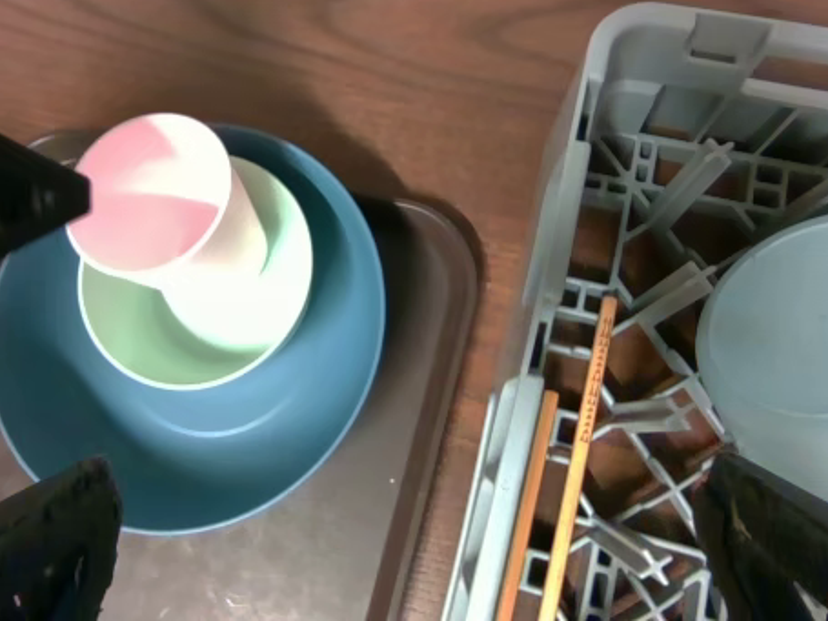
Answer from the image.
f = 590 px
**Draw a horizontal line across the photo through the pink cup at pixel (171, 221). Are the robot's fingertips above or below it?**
In the photo, the robot's fingertips are below the pink cup at pixel (171, 221).

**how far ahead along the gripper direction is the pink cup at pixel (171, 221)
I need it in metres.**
Approx. 0.191 metres.

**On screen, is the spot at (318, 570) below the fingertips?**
Yes.

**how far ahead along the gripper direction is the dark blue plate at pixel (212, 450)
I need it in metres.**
Approx. 0.177 metres.

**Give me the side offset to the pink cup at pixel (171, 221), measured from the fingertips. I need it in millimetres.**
Something like 107 millimetres to the left.

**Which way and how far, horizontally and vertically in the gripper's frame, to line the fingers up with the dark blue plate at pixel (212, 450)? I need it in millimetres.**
Move 100 millimetres to the left and 136 millimetres down.

